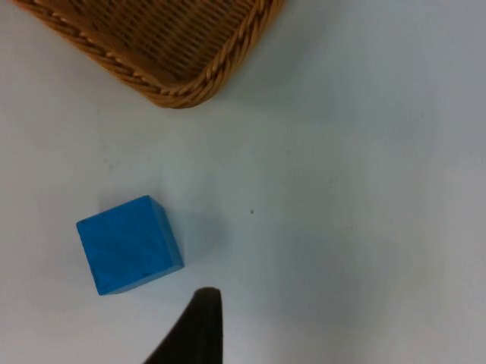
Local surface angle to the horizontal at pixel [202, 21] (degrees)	1°
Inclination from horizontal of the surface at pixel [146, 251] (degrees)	1°
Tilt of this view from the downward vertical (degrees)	12°
